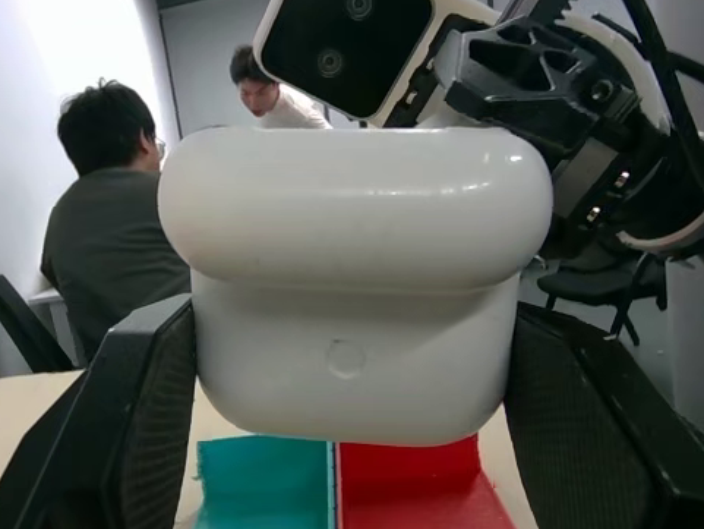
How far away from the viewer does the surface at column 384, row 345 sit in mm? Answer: Approx. 88 millimeters.
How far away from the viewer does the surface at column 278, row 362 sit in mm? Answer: Approx. 90 millimeters.
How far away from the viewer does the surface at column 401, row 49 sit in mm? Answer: Approx. 181 millimeters.
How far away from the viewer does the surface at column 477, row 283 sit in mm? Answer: Approx. 80 millimeters.
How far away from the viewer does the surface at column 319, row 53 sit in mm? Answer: Approx. 182 millimeters.
